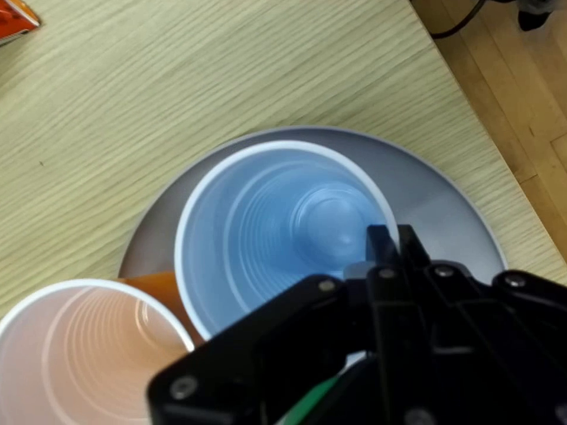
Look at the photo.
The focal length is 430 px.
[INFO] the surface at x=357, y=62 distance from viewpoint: 0.29 metres
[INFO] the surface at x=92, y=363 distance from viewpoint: 0.25 metres
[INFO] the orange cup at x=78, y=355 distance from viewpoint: 0.24 metres
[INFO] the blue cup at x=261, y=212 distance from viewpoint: 0.24 metres
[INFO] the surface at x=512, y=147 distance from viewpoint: 0.93 metres
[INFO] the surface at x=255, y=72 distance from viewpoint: 0.30 metres
